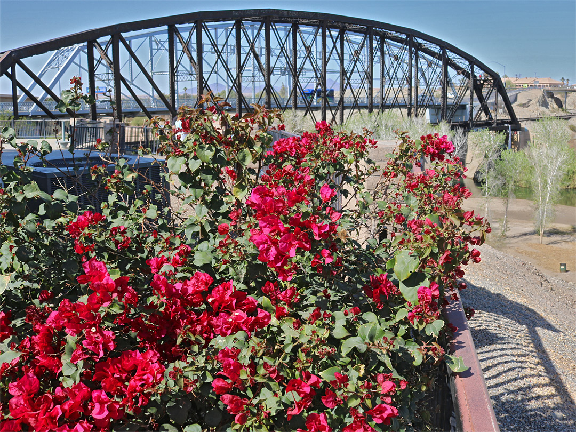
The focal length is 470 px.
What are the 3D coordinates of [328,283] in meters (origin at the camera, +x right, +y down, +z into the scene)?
(0.20, 0.33, 2.30)

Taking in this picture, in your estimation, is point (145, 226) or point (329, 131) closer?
point (145, 226)

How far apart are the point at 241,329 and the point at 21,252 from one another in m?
1.10

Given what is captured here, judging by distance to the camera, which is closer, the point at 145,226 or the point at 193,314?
the point at 193,314

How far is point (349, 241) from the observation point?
2.46m

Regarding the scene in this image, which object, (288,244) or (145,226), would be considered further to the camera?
(145,226)

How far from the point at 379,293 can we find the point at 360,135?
6.94ft

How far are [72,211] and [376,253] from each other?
64.8 inches

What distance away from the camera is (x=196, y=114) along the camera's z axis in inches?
99.8

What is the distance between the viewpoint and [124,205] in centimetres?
309

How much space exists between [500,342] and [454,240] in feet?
14.4

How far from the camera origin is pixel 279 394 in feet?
5.55

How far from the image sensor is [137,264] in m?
2.46

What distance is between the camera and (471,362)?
2389 mm

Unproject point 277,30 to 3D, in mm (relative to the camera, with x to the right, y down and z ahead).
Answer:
(-628, -10644, 27125)

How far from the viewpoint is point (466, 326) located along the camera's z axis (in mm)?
2721

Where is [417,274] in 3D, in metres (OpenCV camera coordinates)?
(0.54, 0.25, 1.97)

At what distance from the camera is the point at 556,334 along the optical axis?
8016 millimetres

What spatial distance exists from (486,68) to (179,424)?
50.6 metres

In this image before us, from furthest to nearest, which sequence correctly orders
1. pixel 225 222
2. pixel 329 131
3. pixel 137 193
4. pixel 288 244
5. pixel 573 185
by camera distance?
pixel 573 185
pixel 137 193
pixel 329 131
pixel 225 222
pixel 288 244

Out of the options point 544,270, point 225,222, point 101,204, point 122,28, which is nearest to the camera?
point 225,222

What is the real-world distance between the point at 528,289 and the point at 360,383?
10.2 m

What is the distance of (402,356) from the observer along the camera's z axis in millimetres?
1967
